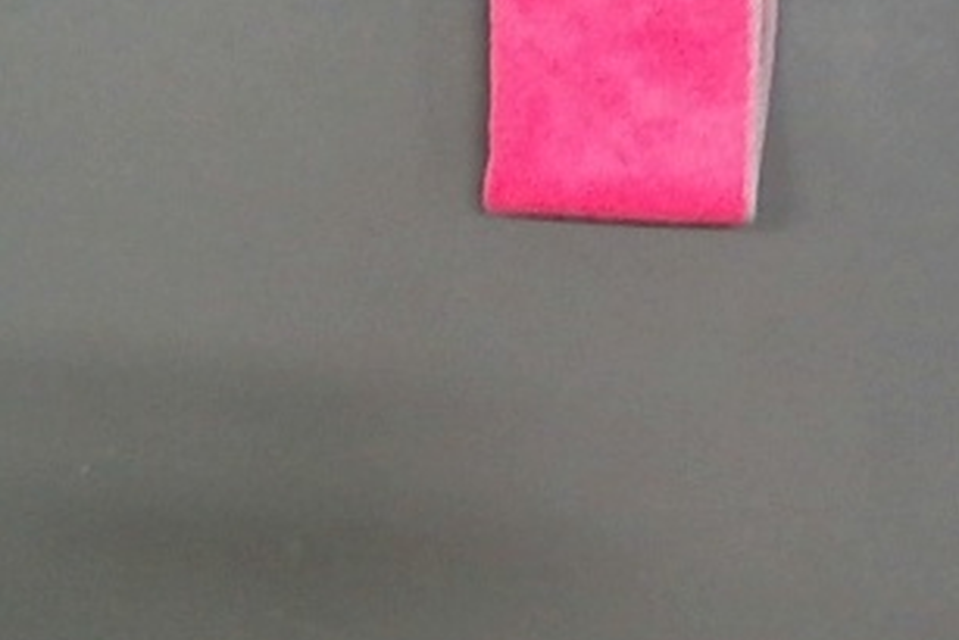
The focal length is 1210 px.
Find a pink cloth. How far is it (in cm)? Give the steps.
Position in the image: (629, 48)
Endpoints: (490, 76), (768, 88)
Size in the image = sqrt((768 - 490)^2 + (88 - 76)^2) = 278 px
Physical size: about 12.1 cm
Depth = focal length * physical size / size in the image = 1210 * 12.1 / 278 = 52.7 cm
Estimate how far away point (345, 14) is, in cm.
54.7
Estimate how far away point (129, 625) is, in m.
0.62
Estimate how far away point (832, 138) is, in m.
0.54
